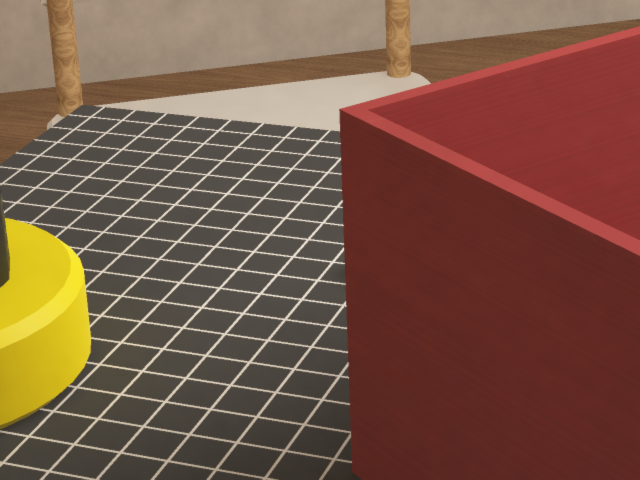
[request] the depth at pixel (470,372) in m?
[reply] It's 0.466 meters away.
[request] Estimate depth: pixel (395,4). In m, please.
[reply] 1.962 meters, roughly.
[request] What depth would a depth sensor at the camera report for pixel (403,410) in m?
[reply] About 0.501 meters from the camera.
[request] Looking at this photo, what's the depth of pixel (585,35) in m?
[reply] It's roughly 3.537 meters from the lens.
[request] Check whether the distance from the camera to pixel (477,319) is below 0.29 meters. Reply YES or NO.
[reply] NO
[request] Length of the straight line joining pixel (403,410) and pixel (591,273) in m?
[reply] They're about 0.107 meters apart.
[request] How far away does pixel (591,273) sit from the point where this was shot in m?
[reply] Roughly 0.411 meters.
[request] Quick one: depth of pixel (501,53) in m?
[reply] Roughly 3.456 meters from the viewpoint.
